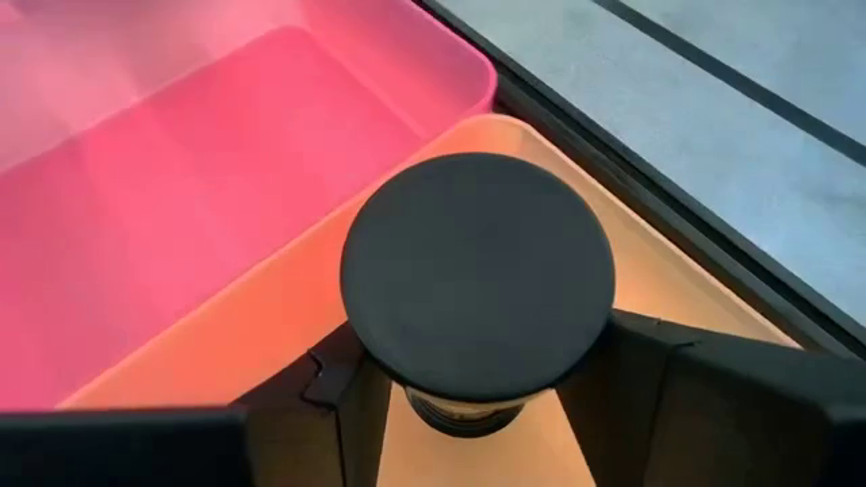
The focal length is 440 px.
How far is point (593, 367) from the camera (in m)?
0.077
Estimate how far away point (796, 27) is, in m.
1.453
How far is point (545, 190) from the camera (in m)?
0.081
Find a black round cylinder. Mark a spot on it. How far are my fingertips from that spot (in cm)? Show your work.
Where the fingertips would meet: pixel (473, 317), depth ≈ 10.9 cm
Black round cylinder: pixel (476, 271), depth ≈ 7.5 cm
Ahead = object depth − fingertip depth = 7.5 − 10.9 = -3.4 cm
Right of the fingertips ≈ -0.3 cm
Down from the fingertips ≈ -1.4 cm
Straight-line distance = √(ahead² + right² + down²) = √((-3.4)² + (-0.3)² + (-1.4)²) = 3.7 cm
